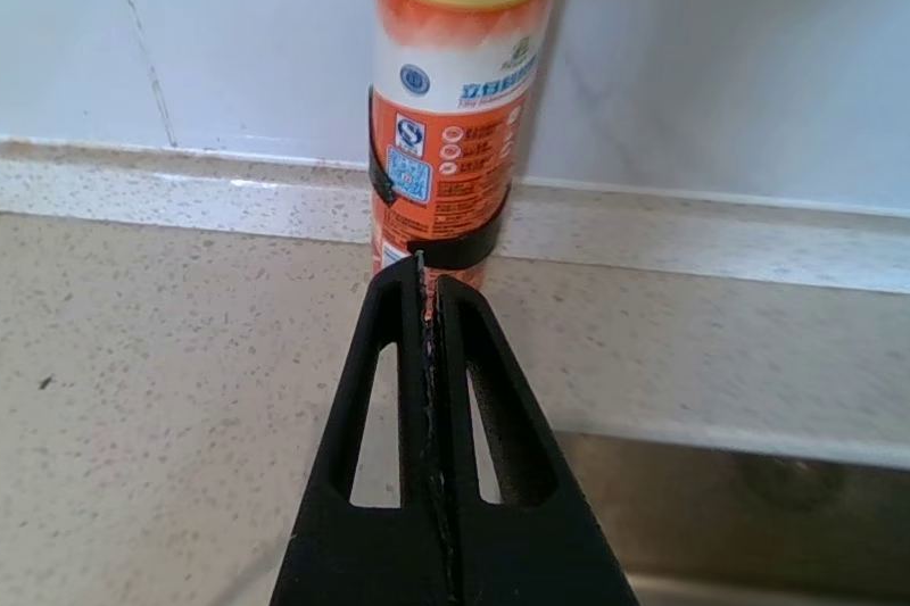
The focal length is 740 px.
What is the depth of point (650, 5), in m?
0.267
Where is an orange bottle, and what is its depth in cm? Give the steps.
Pixel: (455, 105)
Edges: (370, 91), (530, 94)
Size in pixels = √((530 - 370)² + (94 - 91)²) = 160 px
Actual size ≈ 5.1 cm
Depth = focal length × actual size / size in pixels = 740 × 5.1 / 160 = 23.6 cm
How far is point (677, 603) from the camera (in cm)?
49.2
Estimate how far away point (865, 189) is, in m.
0.334
